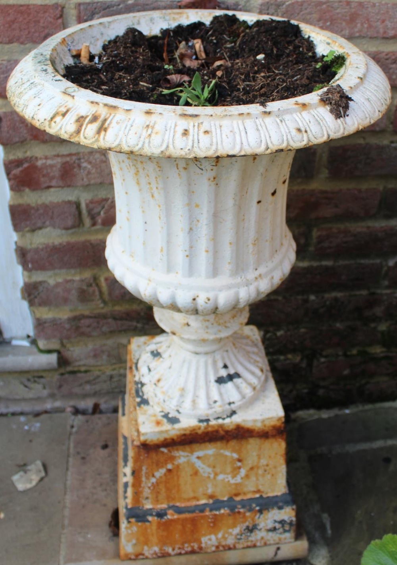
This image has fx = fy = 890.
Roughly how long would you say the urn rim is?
About 48 cm, I think.
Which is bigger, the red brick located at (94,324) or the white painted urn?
The bigger one is the white painted urn.
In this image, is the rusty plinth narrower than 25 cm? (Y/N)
N.
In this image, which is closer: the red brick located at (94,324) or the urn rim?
Going with the urn rim.
